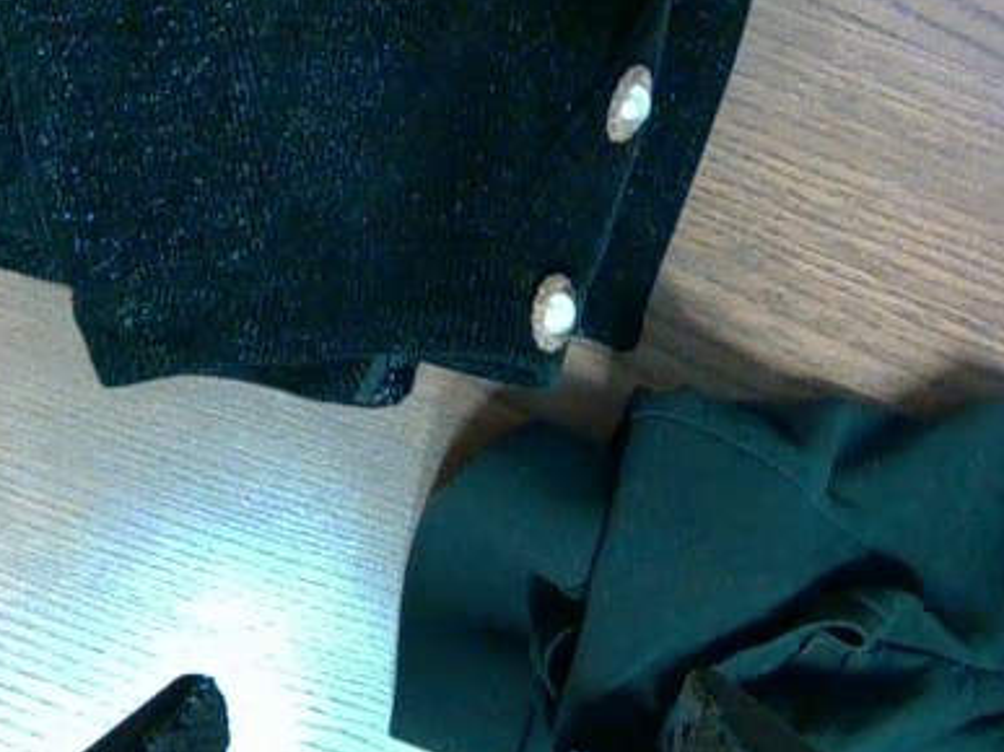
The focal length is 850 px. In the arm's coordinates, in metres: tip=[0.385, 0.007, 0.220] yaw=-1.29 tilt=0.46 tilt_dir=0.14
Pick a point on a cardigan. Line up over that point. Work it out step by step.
Cardigan: pixel (268, 159)
Spot straight below the gripper: (387, 502)
Offset right in the picture ≈ -0.041 m
Offset up in the picture ≈ 0.116 m
Picture right, in the arm's axes = (cos(yaw), sin(yaw)) = (cos(-1.29), sin(-1.29)) = (0.277, -0.961)
Picture up, in the arm's axes = (-sin(yaw), cos(yaw)) = (0.961, 0.277)
Move = offset right × picture right + offset up × picture up = -0.041 × (0.277, -0.961) + 0.116 × (0.961, 0.277) = (0.100, 0.072) m
Goal = tip + move = (0.385, 0.007) + (0.100, 0.072) = (0.485, 0.079) m
Length of the move = √(0.100² + 0.072²) = 0.123 m
Already lined up (within 0.02 m)? 0.123 ≥ 0.02, so no
